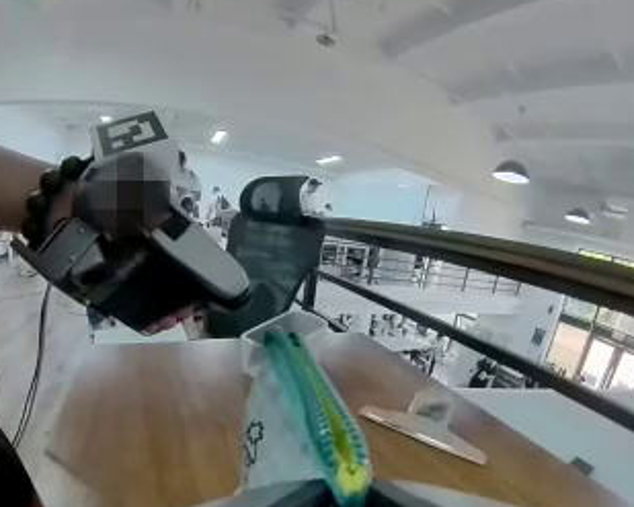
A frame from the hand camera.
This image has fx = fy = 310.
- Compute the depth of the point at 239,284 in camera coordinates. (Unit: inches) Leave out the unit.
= 8.6
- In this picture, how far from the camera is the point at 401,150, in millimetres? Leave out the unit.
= 5055
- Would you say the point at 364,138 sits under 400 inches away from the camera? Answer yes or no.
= Yes.
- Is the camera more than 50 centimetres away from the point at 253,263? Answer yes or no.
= Yes.
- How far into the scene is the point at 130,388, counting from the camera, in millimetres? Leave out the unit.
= 384
